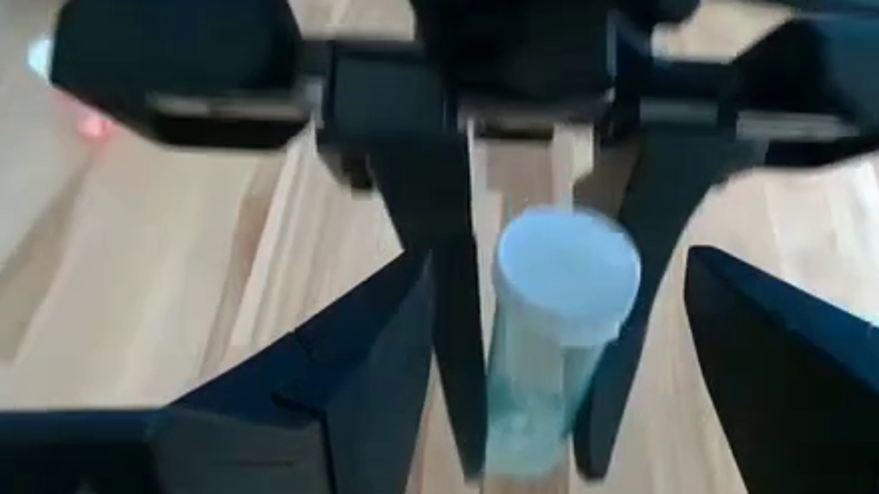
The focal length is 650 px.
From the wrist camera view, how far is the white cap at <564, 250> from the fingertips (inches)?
0.3 inches
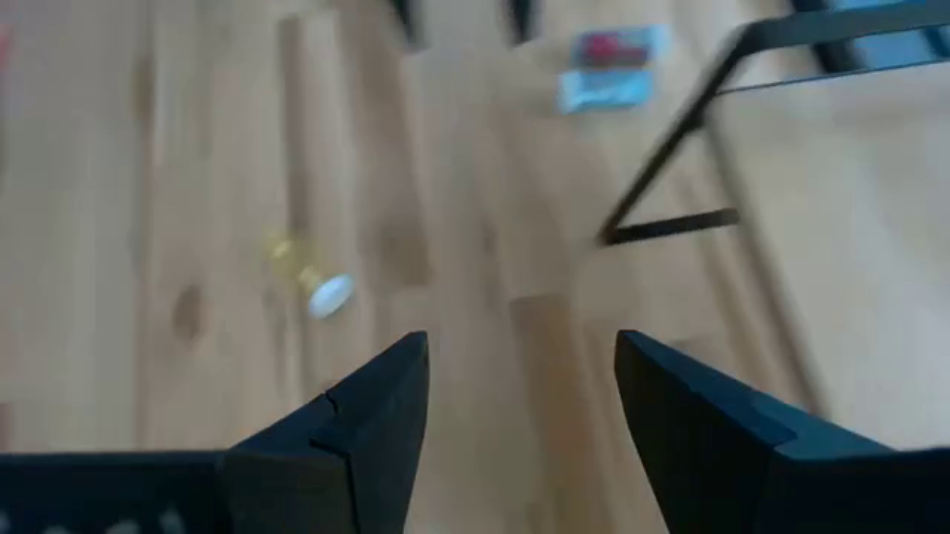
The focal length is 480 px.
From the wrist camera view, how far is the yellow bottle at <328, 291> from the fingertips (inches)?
8.4 inches
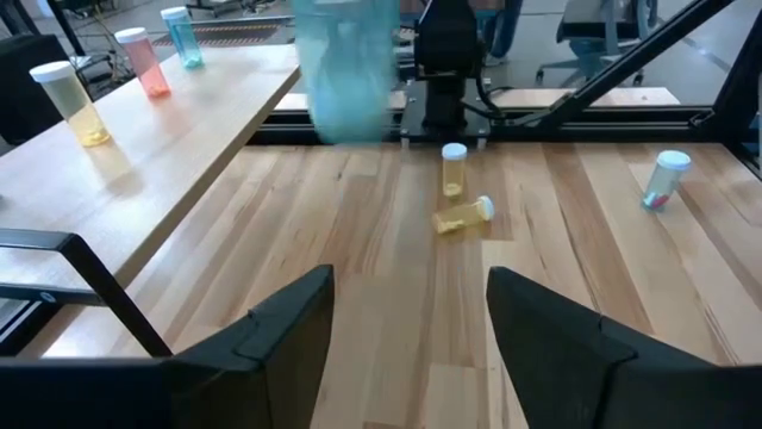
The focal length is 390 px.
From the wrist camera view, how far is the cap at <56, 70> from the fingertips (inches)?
13.0 inches
